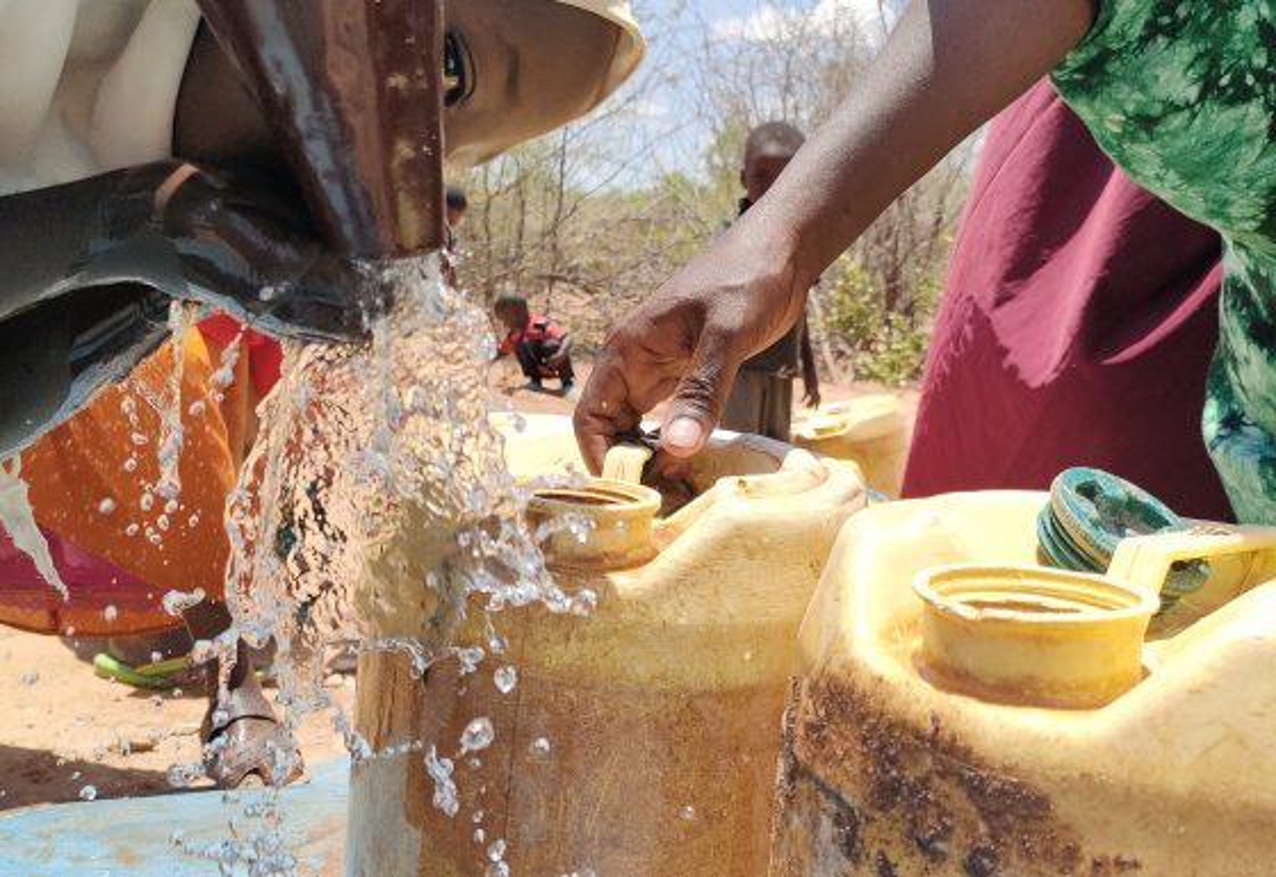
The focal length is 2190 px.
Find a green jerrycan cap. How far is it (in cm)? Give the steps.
Pixel: (1106, 527)
Opposite edges: (1051, 502), (1208, 572)
Size in pixels = sqrt((1208 - 1051)^2 + (572 - 502)^2) = 172 px
Real size ≈ 6.2 cm
Depth = focal length * real size / size in pixels = 2190 * 6.2 / 172 = 78.9 cm
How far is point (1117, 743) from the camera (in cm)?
69.7
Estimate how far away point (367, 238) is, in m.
0.755
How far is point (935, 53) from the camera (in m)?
0.851
